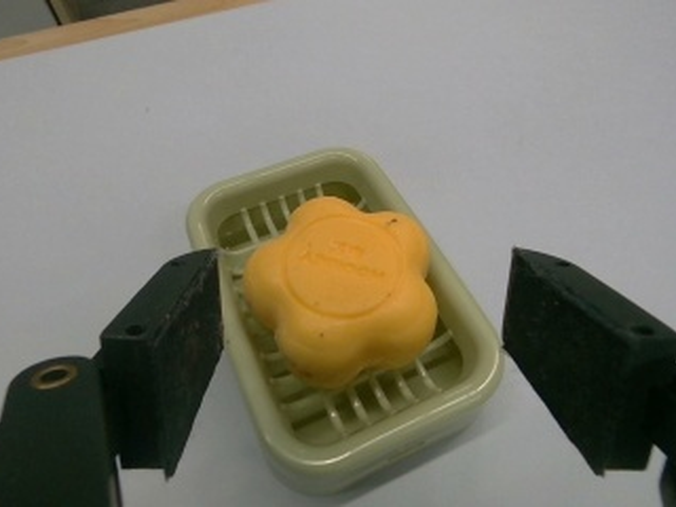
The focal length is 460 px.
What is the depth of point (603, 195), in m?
0.227
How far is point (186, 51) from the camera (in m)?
0.304
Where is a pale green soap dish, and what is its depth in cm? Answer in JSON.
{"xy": [315, 457], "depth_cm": 13.3}
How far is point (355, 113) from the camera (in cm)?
26.5
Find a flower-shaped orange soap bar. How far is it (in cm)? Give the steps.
Position in the image: (339, 290)
Opposite edges: (257, 316), (427, 259)
Span in the image = √((427 - 257)² + (316 - 259)²) = 179 px
Actual span ≈ 5.9 cm
Distance = focal length · actual span / span in the image = 460 · 5.9 / 179 = 15.2 cm
